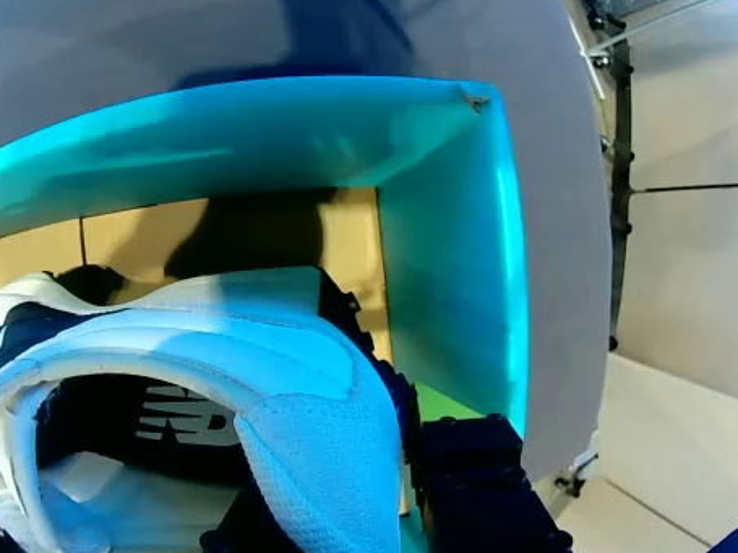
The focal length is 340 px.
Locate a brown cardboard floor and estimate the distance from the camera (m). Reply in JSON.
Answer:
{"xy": [261, 239], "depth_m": 0.209}

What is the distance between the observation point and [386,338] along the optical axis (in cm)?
23.4

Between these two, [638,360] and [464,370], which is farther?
[638,360]

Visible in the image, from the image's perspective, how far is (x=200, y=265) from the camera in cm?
20.2

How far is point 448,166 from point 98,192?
0.16 m

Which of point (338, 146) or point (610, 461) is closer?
point (338, 146)

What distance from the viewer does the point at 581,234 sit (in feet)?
0.89

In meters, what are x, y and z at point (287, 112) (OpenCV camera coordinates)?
(-0.023, -0.045, 0.086)

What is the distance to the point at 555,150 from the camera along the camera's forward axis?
0.25 m

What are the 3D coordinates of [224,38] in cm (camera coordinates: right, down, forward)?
(-10.7, -16.7, 18.6)

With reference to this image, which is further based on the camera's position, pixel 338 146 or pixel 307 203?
pixel 307 203

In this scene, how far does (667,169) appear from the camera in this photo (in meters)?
0.92

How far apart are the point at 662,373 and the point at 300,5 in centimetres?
137.0

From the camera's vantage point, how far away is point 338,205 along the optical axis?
0.711 ft

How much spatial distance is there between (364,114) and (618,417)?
63.25 inches

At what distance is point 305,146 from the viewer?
0.401 ft

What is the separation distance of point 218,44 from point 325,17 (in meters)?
0.08

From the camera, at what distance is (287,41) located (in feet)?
0.65
